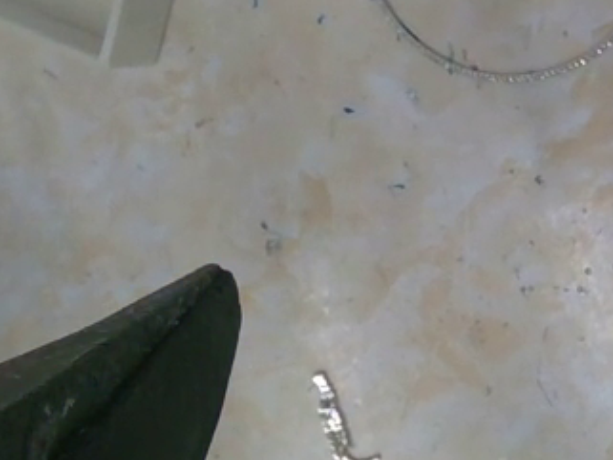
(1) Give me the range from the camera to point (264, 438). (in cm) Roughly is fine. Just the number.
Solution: 36
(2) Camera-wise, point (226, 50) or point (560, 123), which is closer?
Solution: point (560, 123)
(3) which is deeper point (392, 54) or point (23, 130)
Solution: point (23, 130)
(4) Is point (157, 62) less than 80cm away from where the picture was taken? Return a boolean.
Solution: true
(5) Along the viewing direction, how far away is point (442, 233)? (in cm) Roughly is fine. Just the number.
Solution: 31
